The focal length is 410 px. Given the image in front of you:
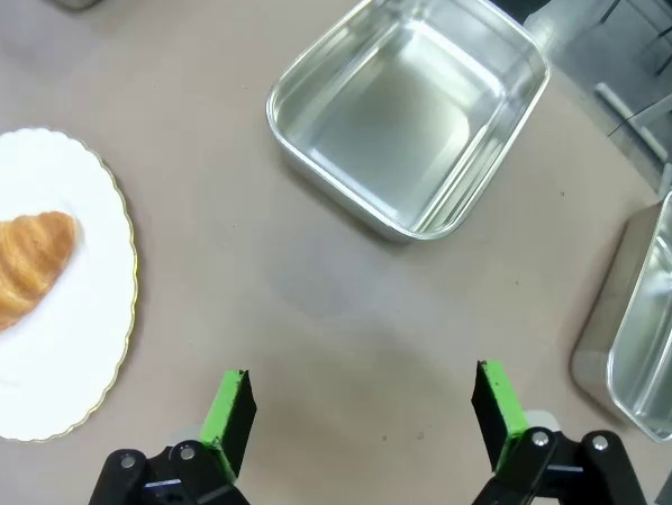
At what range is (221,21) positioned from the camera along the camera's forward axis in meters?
0.273

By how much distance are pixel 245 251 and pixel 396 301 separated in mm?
101

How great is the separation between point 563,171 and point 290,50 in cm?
23.4

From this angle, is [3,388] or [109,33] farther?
[109,33]

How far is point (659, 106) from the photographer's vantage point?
48.05 inches

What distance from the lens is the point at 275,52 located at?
274 millimetres

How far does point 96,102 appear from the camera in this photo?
0.252 metres

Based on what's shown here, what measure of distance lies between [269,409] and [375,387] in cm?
6.9

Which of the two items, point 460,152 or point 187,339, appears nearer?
point 187,339

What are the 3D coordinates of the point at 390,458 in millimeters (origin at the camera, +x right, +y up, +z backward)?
(36, -135, -242)

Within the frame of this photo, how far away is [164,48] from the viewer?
265 millimetres

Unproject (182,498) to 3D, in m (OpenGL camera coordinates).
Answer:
(-0.040, -0.063, -0.085)

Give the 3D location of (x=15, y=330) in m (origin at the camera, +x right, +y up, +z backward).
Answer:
(-0.222, -0.052, -0.214)

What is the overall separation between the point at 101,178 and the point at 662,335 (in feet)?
1.547

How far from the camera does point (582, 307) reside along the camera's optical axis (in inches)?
10.76

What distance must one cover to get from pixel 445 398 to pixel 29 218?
0.302m

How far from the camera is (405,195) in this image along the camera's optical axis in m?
0.266

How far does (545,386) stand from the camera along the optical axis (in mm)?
262

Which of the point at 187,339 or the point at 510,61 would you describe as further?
the point at 510,61

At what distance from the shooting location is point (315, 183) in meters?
0.262

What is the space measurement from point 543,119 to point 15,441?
0.485m
